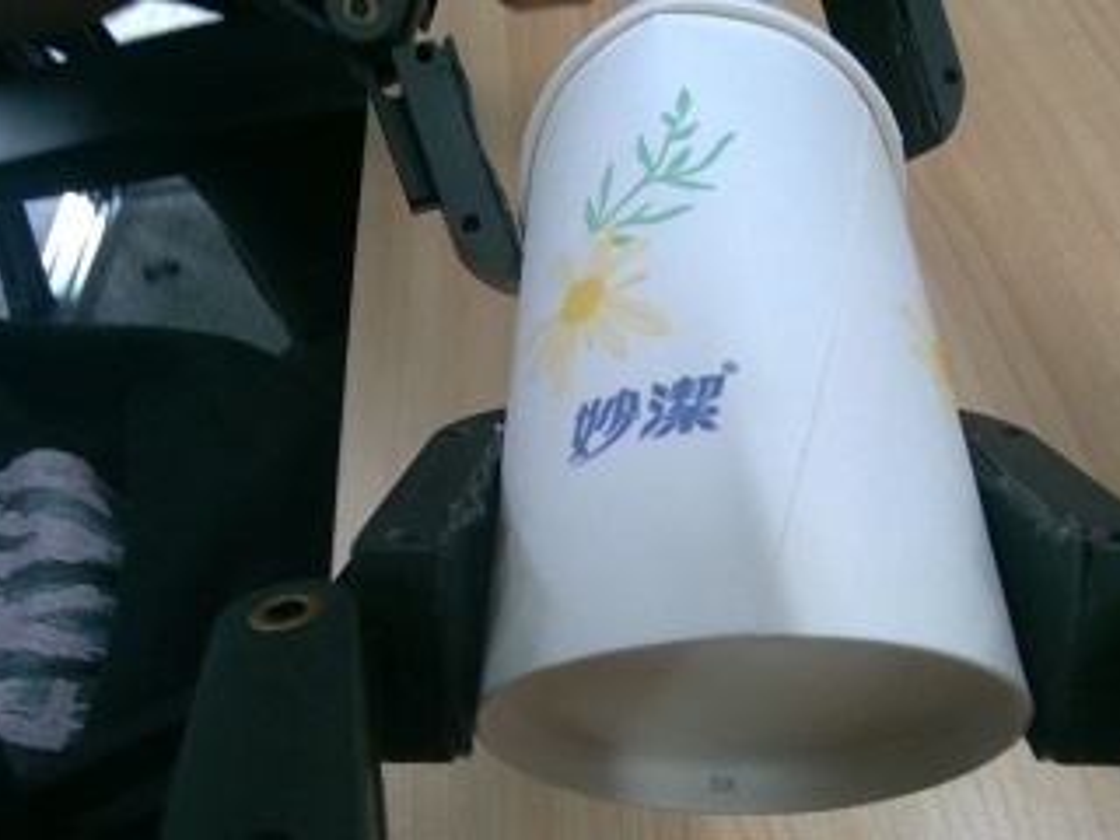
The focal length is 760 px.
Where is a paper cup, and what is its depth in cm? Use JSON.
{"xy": [754, 659], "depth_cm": 6.6}
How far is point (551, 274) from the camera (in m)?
0.087
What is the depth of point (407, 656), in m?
0.068
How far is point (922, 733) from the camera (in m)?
0.082
